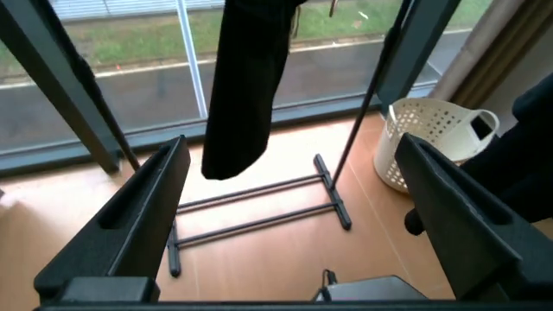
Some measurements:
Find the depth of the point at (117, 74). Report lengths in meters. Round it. ~1.1 m.
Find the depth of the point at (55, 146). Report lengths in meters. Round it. ~1.3 m.
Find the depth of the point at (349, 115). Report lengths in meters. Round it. ~1.7 m.
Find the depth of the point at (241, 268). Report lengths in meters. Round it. ~1.2 m.
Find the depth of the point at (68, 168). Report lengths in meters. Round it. ~1.4 m.
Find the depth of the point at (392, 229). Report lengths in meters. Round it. ~1.3 m.
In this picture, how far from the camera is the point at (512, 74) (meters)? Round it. ~1.4 m.
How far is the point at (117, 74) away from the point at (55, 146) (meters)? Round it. ~0.5 m.
